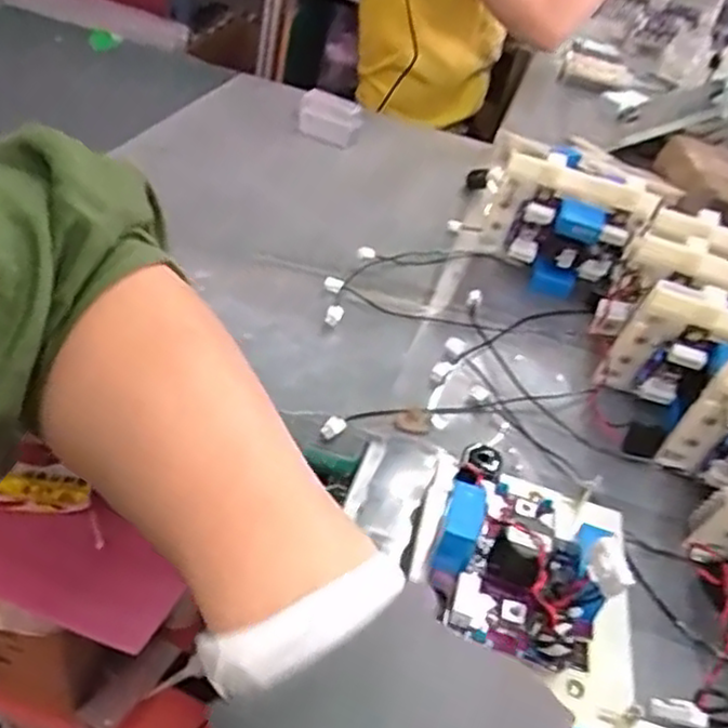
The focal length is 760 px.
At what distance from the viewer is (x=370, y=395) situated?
0.533 m

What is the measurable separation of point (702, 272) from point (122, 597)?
63.1 cm

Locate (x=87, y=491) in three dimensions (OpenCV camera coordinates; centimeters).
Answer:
(-31.6, 14.6, 87.3)

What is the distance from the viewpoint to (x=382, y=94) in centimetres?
139.6

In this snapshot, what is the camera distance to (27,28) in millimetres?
1043

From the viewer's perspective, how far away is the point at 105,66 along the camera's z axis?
3.331 ft

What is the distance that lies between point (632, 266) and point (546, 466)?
19.0cm

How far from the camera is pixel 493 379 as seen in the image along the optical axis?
1.846 feet

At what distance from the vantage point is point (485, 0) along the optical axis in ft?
3.966

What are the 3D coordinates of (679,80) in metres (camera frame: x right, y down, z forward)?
(0.561, -0.503, 1.357)

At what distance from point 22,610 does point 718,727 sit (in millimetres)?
675

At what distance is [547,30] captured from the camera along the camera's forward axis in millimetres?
1228

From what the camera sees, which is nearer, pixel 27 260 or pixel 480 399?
pixel 27 260

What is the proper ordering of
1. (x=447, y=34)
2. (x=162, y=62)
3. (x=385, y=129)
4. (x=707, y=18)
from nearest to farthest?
1. (x=385, y=129)
2. (x=162, y=62)
3. (x=447, y=34)
4. (x=707, y=18)

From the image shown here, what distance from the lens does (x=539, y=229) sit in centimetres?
67.5

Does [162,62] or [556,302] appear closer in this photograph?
[556,302]

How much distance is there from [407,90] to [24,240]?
123.2cm

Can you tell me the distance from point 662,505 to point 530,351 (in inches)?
6.12

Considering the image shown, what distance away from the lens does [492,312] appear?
25.21 inches

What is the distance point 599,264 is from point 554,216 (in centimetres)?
6.1

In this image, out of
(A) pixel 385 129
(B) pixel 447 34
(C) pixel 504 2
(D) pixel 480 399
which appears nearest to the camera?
(D) pixel 480 399

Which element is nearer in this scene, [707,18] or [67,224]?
[67,224]

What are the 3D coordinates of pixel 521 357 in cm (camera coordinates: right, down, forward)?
(12.1, -0.5, 58.7)
